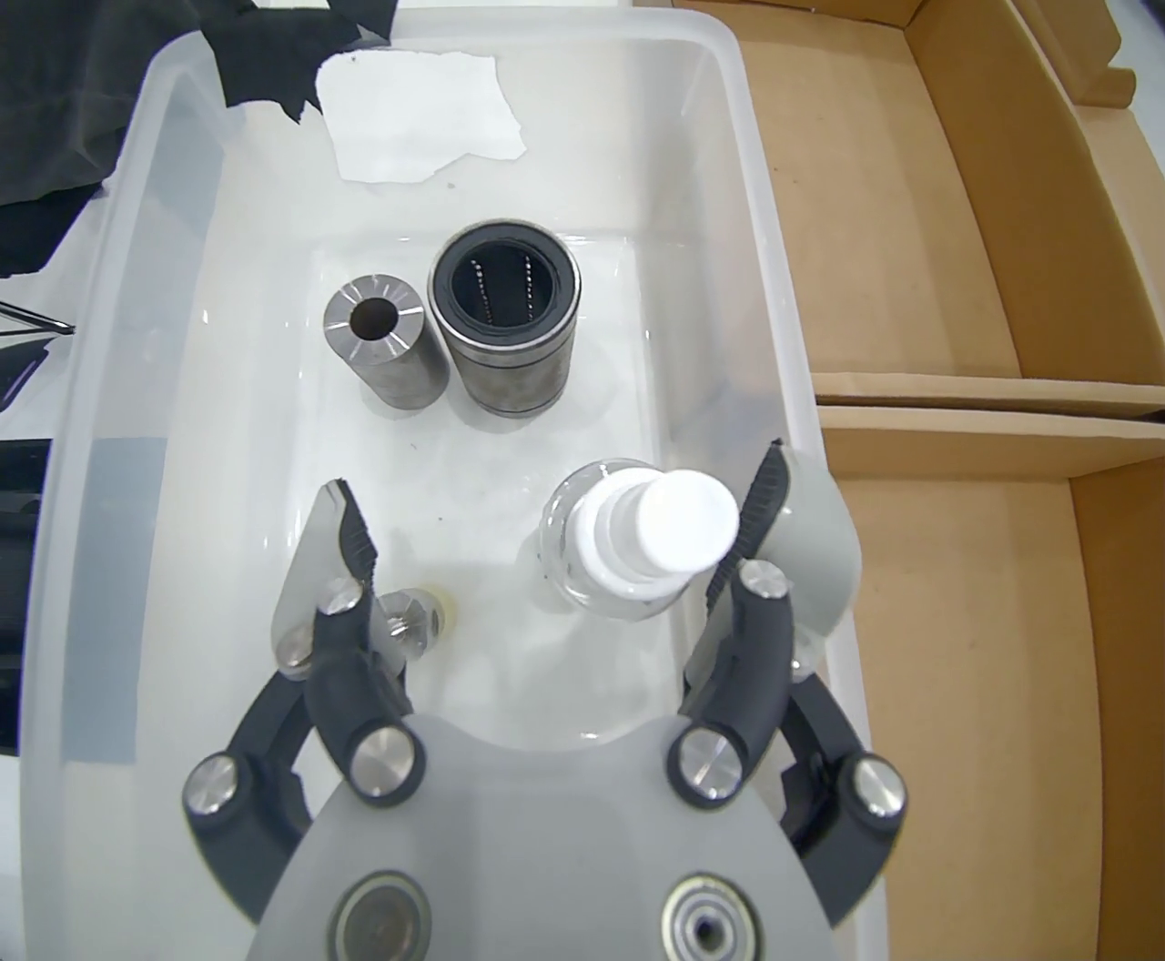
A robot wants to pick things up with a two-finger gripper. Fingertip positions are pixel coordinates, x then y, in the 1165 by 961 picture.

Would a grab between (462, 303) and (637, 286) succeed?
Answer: No

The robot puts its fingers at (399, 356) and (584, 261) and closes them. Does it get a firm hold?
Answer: Yes

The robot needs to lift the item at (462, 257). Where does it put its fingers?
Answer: [[416, 336], [598, 318]]

